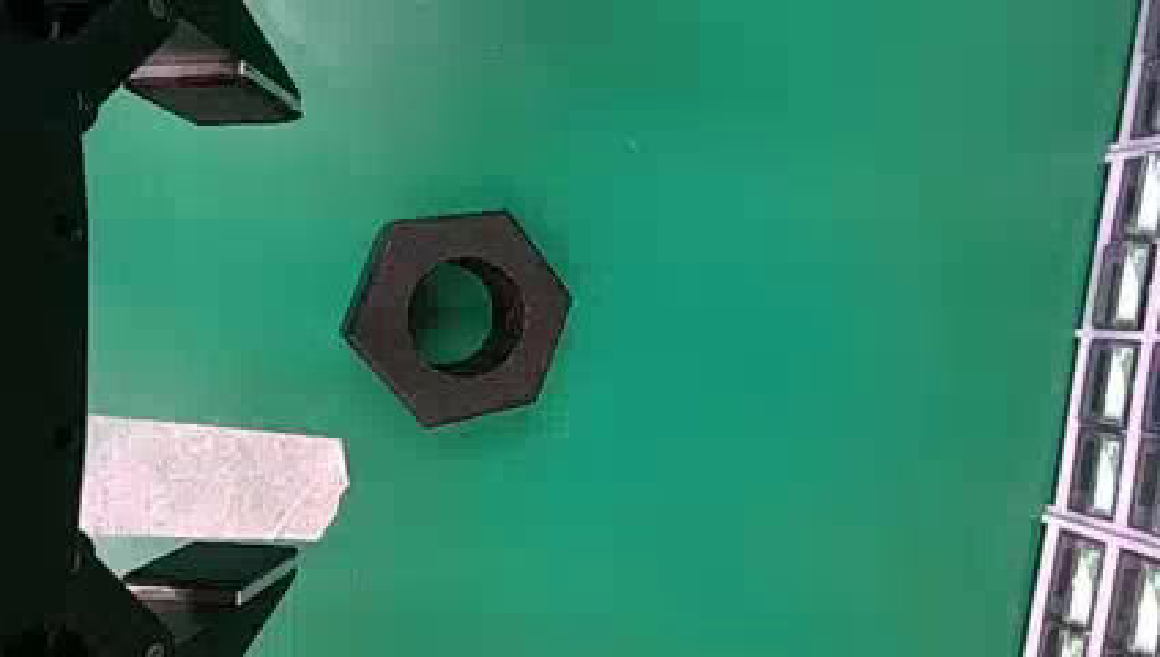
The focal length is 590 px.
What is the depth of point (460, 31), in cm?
30.2
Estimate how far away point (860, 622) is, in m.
0.43
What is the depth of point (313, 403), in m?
0.28
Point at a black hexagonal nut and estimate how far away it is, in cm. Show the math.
Pixel: (493, 381)
Edge pixels: (383, 228), (538, 398)
Apparent span = √((538 - 383)² + (398 - 228)²) = 230 px
Real span ≈ 9.8 cm
Depth = focal length × real span / apparent span = 590 × 9.8 / 230 = 25.1 cm
